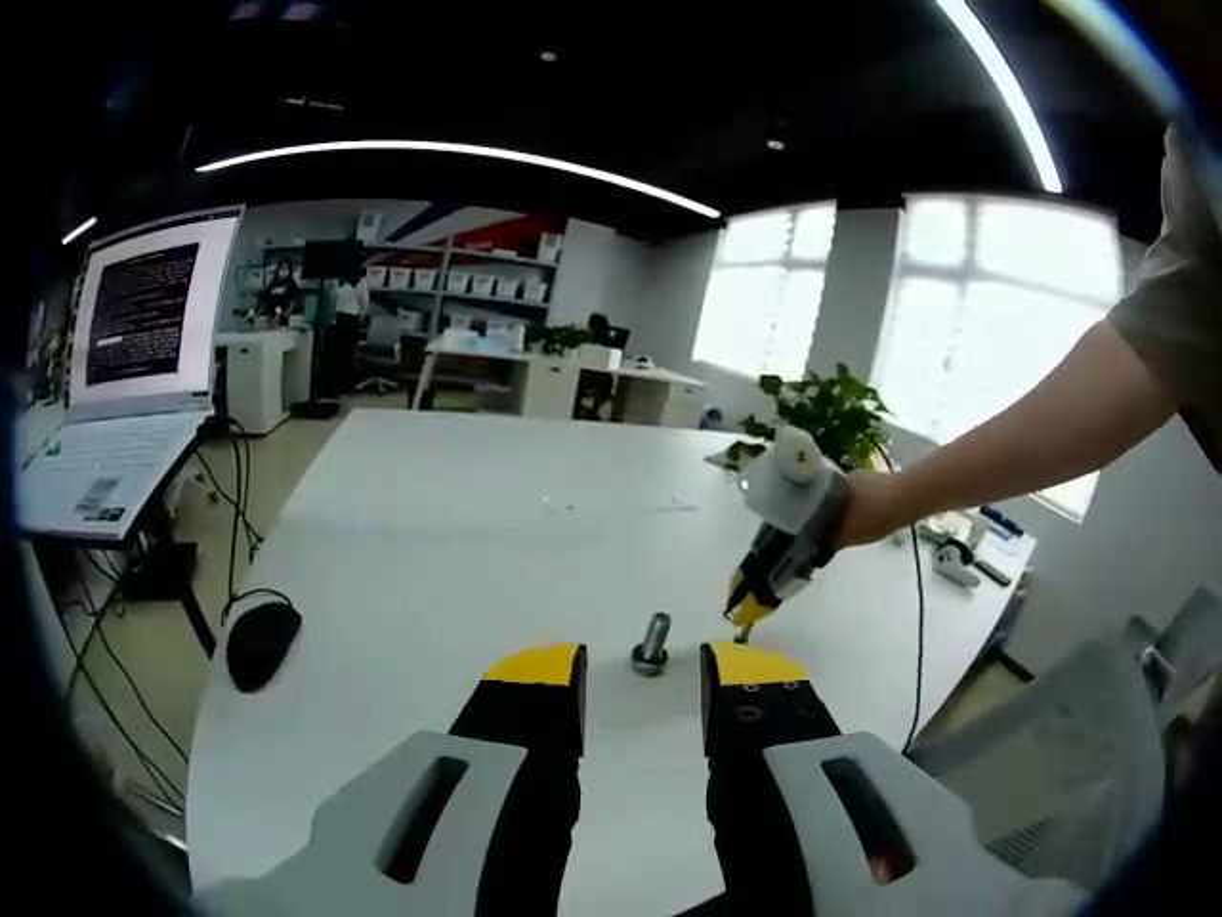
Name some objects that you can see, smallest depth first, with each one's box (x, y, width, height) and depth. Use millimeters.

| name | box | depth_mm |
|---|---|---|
| metal bolt | [632, 613, 38, 63] | 358 |
| white desk | [187, 411, 825, 504] | 457 |
| green potted plant | [726, 363, 164, 107] | 997 |
| white desk | [411, 342, 294, 86] | 3136 |
| green potted plant | [527, 325, 63, 32] | 3515 |
| gray chair | [355, 313, 46, 81] | 4300 |

